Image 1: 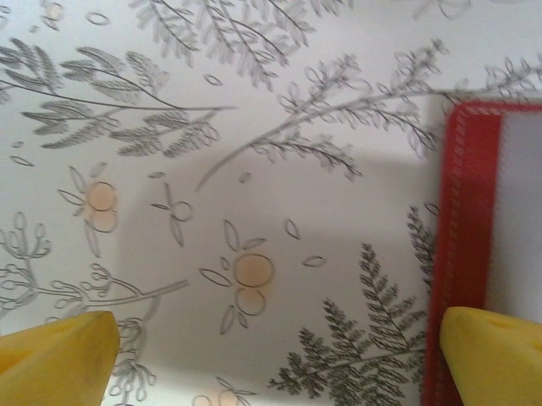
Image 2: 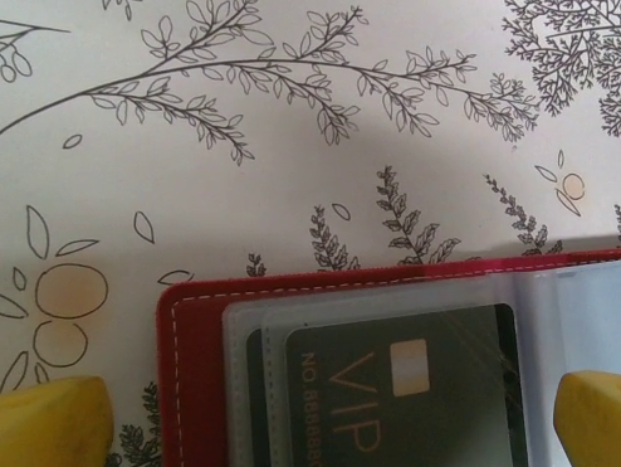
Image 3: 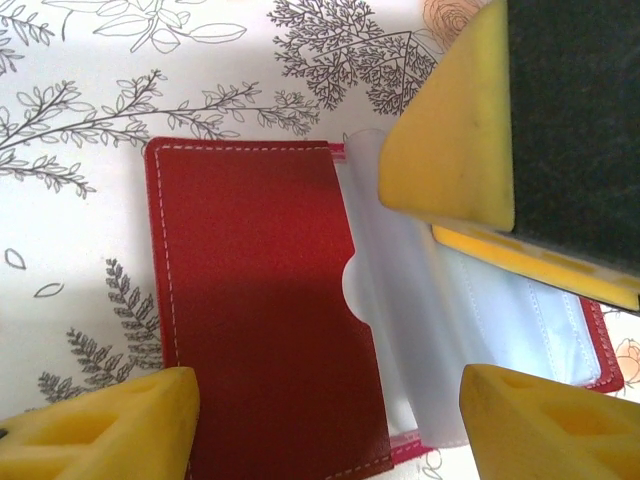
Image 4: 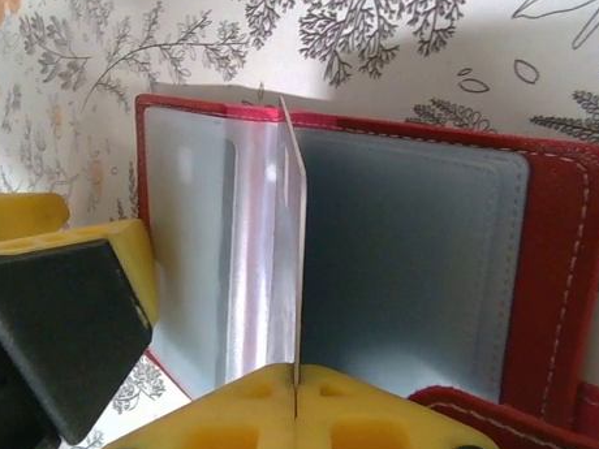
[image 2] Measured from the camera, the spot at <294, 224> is 11.1 cm away.
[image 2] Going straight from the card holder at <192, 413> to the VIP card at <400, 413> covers 4.1 cm.
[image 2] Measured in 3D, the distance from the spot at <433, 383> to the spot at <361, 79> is 7.1 cm.
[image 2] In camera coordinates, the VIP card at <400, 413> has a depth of 10.0 cm.
